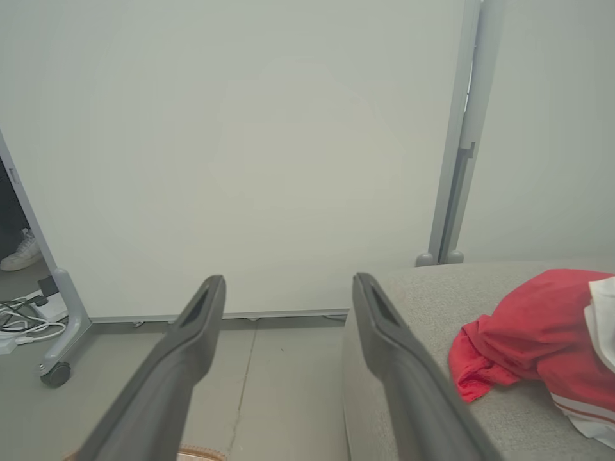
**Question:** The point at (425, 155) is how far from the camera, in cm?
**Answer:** 72.1 cm

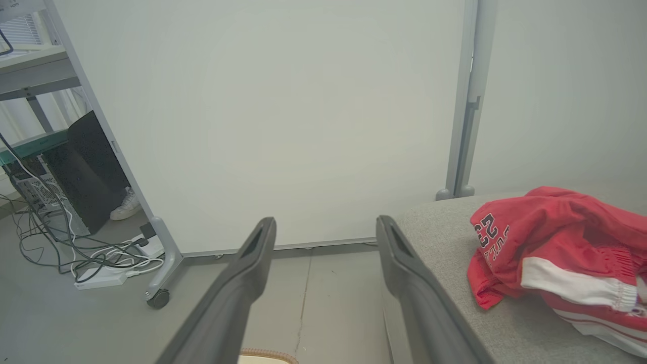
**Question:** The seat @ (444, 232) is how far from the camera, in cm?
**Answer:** 41.3 cm

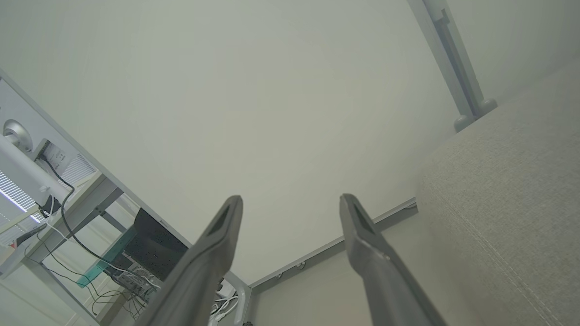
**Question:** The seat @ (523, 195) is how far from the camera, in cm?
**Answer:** 25.5 cm

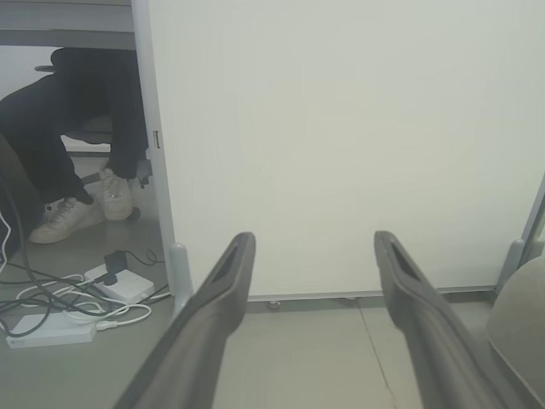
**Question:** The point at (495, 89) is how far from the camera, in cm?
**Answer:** 63.0 cm

